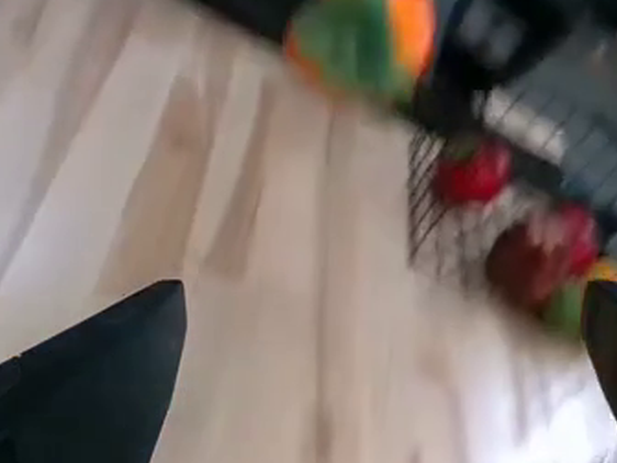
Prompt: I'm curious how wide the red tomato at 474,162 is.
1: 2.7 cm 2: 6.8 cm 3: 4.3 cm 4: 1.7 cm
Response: 2

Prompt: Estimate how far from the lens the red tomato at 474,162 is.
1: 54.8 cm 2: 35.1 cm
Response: 1

